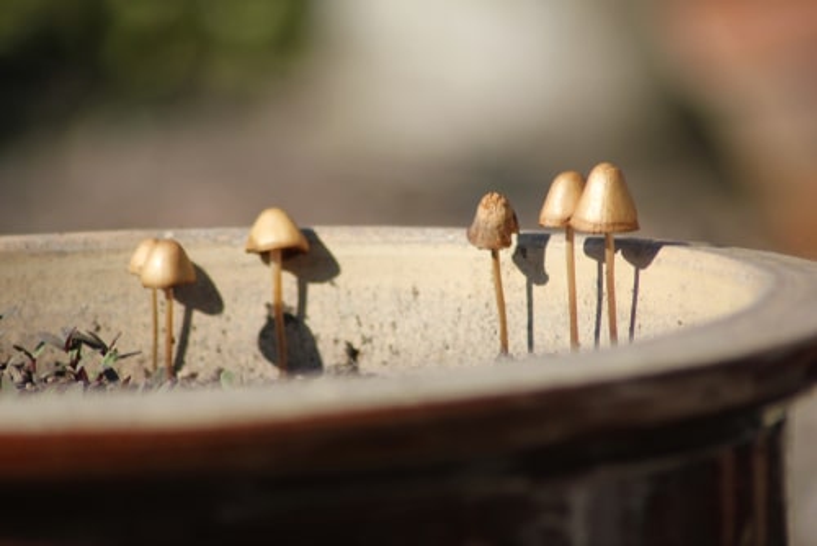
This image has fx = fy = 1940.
the mushroom stem at x=278, y=309 grasp width	0.3 centimeters
measured distance the mushroom stem at x=278, y=309 to the thin pale stem at x=571, y=288	9.5 centimeters
required jaw opening for the mushroom at x=607, y=221	1.9 centimeters
